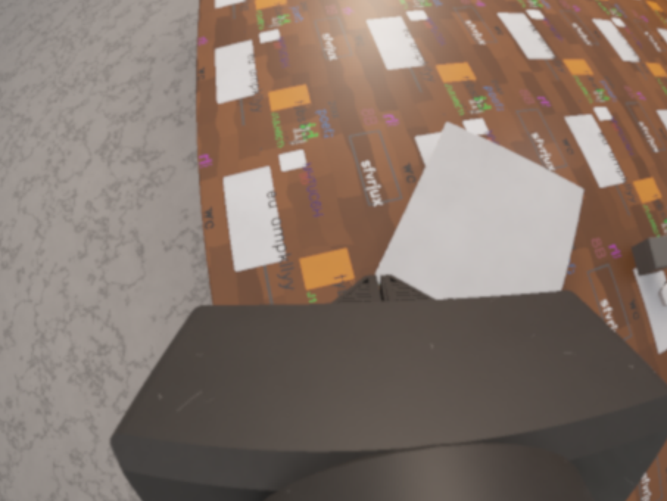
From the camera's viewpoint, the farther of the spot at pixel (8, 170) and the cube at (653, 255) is the spot at pixel (8, 170).
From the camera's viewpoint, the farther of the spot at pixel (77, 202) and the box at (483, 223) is the spot at pixel (77, 202).
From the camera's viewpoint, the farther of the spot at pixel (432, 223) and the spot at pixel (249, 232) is the spot at pixel (249, 232).
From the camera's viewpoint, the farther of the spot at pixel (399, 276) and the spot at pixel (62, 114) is the spot at pixel (62, 114).
